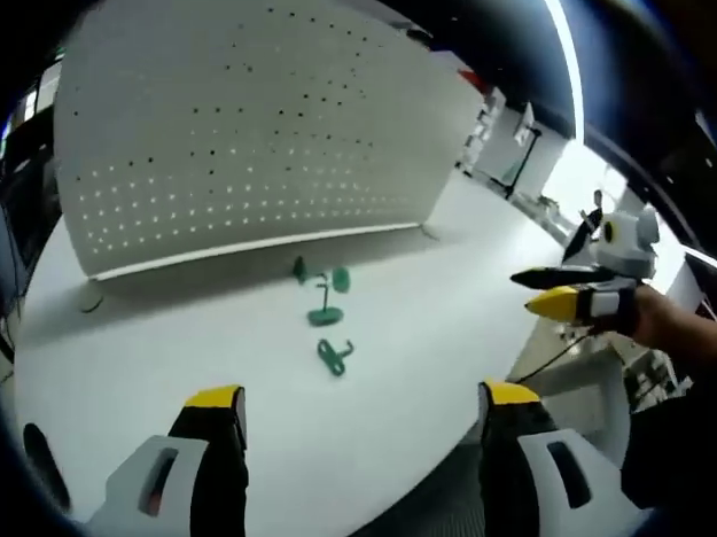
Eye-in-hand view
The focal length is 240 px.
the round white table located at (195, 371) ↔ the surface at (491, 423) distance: 24.9 cm
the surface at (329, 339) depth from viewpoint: 27.6 cm
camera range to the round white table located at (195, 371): 18.9 cm
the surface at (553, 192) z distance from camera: 353.5 cm
